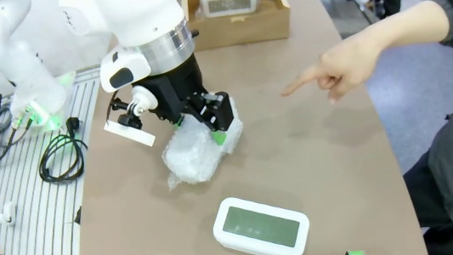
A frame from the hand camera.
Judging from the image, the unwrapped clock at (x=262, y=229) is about 0.136m long.
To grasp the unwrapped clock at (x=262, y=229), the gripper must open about 0.075m.
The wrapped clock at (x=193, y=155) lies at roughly 0.468m from the camera.
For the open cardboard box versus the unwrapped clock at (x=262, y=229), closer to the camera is the unwrapped clock.
